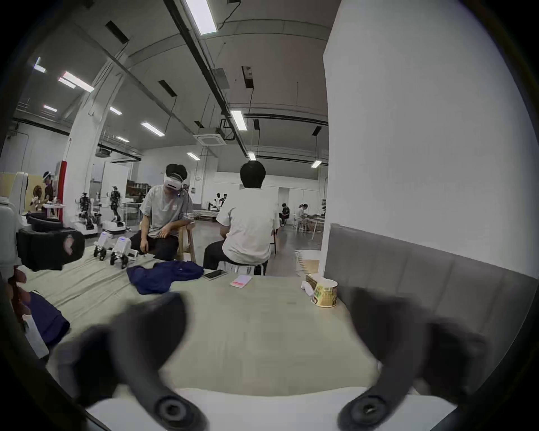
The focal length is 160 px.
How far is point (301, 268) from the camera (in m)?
2.472
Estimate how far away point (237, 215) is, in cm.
113.7
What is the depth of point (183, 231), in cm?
137.9
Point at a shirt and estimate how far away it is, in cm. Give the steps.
Position in the image: (249, 211)
Endpoints: (242, 189), (256, 263)
Size in the image = √((256 - 242)² + (263 - 189)²) = 75 px
Actual size ≈ 58.4 cm
Depth = focal length · actual size / size in the image = 160 · 58.4 / 75 = 124.6 cm
